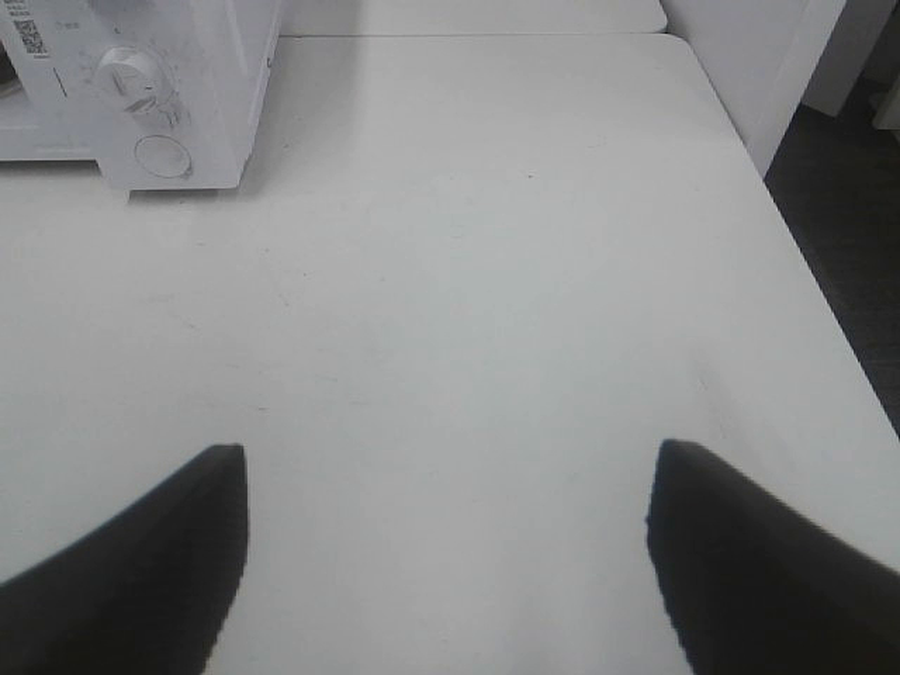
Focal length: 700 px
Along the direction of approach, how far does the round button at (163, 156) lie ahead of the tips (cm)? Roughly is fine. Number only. 39
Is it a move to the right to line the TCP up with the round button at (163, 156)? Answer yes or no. no
